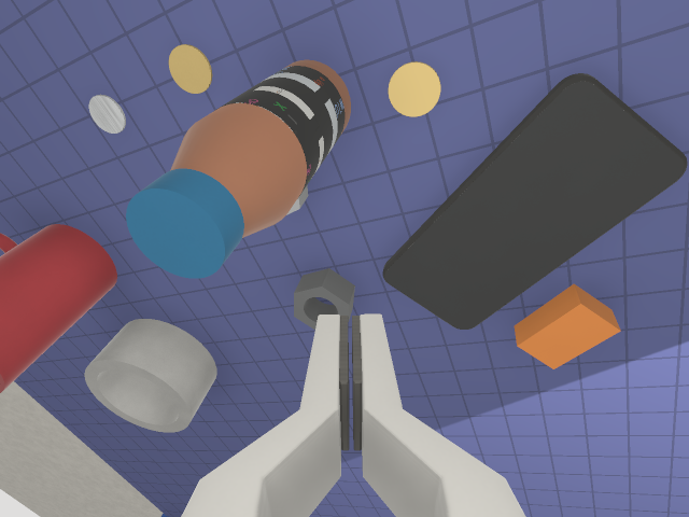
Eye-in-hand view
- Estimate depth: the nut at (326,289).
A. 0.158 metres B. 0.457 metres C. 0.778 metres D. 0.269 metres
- D. 0.269 metres
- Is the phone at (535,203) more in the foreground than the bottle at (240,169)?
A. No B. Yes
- A. No
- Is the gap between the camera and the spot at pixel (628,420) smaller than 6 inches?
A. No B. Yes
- A. No
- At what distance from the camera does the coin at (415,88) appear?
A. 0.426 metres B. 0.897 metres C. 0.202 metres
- C. 0.202 metres
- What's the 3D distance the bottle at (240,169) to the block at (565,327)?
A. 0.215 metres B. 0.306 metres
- A. 0.215 metres
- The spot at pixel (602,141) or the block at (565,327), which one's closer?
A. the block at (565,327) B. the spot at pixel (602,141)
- B. the spot at pixel (602,141)
